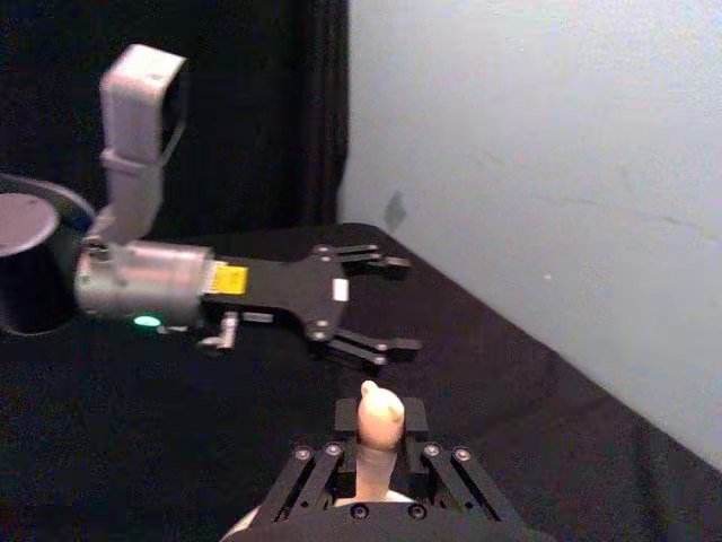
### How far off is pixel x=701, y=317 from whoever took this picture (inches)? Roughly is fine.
Maybe 14 inches.

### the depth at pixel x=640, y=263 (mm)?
It's roughly 403 millimetres from the lens.

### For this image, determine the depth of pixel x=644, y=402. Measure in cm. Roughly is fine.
About 42 centimetres from the camera.

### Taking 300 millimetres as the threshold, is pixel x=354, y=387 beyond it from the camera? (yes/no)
Yes.

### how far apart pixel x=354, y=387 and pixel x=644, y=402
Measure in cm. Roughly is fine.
About 27 centimetres, straight-line.

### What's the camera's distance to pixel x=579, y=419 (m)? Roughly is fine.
Looks like 0.40 metres.

